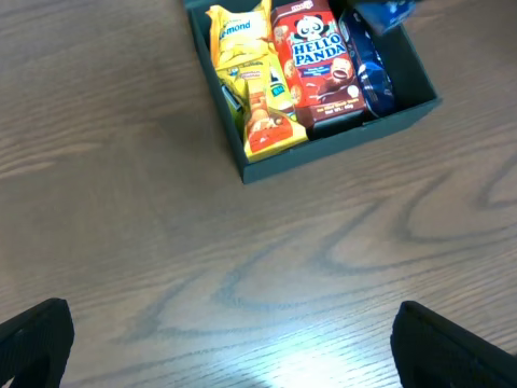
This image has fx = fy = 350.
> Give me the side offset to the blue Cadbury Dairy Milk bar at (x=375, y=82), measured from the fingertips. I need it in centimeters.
From here, 15.9 centimeters right.
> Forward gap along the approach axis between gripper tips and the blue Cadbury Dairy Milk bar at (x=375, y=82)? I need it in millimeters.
324 millimeters ahead.
